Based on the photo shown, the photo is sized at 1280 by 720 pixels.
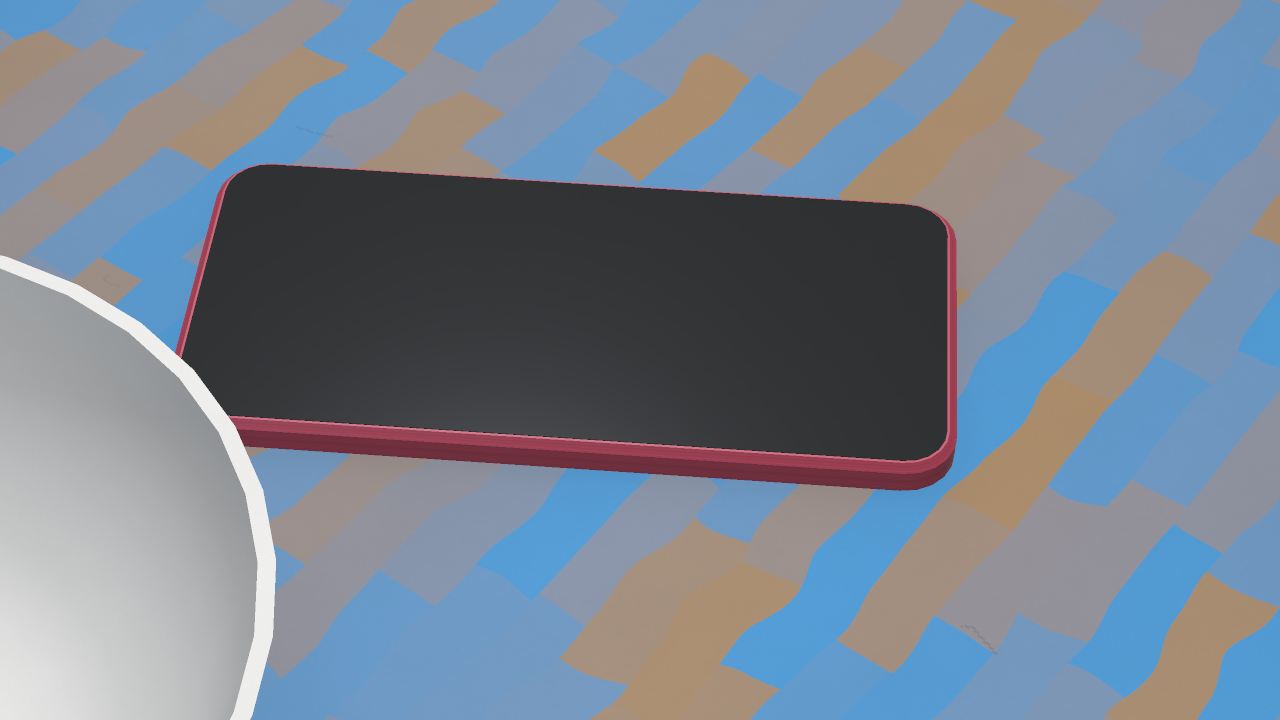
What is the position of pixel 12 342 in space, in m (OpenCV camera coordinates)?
(-0.114, -0.003, 0.489)

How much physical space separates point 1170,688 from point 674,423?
4.19 inches

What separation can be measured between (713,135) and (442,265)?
75 mm

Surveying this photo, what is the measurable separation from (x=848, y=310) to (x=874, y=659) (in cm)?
8.1

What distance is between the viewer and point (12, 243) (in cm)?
56.6

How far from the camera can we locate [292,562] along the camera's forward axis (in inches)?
20.04

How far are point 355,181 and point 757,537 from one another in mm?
121

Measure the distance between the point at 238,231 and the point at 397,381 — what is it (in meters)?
0.054

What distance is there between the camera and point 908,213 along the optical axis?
564 millimetres

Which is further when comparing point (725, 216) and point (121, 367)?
point (725, 216)

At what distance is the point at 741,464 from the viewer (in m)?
0.519

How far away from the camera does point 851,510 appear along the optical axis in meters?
0.519

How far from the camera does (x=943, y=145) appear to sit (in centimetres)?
59.0

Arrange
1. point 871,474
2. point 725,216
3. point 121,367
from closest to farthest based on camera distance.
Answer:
1. point 121,367
2. point 871,474
3. point 725,216

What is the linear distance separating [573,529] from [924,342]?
0.081 m

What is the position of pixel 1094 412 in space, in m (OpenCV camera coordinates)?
(0.090, 0.010, 0.537)

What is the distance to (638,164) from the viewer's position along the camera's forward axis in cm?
58.5

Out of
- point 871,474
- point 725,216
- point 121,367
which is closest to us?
point 121,367

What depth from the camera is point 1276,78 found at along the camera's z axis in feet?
1.990

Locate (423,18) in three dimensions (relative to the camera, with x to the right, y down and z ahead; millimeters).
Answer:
(-49, -78, 617)

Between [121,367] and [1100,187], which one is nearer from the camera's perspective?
[121,367]

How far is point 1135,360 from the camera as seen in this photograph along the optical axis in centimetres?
54.7
